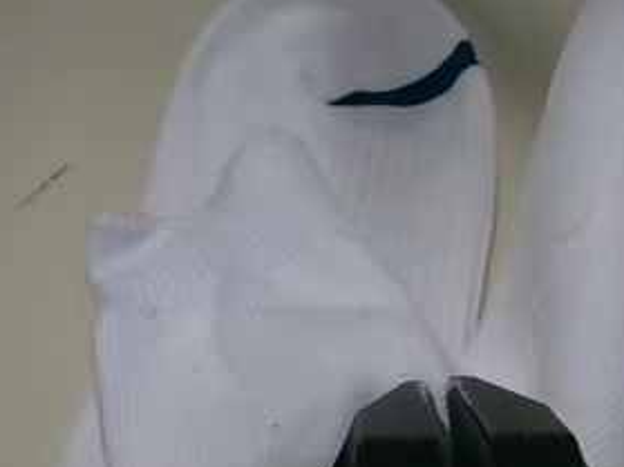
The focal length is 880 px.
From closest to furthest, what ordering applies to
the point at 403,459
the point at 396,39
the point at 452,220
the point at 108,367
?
the point at 403,459 → the point at 108,367 → the point at 452,220 → the point at 396,39

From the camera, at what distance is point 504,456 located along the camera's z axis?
7.1cm

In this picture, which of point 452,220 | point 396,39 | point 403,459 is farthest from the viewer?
point 396,39

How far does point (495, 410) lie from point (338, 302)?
0.161 feet

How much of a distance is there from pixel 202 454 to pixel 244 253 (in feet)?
0.13

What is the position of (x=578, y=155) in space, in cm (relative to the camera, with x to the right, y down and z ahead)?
(4.5, -1.3, 14.7)

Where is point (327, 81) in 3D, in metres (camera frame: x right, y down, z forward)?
(0.004, -0.039, 0.233)

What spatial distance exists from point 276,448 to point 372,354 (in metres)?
0.02

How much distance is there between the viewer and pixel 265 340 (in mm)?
126

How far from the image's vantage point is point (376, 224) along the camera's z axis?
206 millimetres

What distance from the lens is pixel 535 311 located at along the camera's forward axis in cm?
13.5

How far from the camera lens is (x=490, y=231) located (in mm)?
205

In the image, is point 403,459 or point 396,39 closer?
point 403,459

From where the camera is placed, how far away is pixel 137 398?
13.1 centimetres

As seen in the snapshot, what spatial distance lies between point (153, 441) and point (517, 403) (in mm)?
59

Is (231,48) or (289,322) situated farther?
(231,48)

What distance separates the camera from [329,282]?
0.433 feet

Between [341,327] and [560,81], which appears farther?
[560,81]

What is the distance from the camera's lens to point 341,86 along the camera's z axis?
0.23 m

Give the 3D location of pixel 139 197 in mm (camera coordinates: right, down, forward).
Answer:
(-42, -8, 217)

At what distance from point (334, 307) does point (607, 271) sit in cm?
4.4

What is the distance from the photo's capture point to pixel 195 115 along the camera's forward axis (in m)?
0.23

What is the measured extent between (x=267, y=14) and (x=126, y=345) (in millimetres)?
135
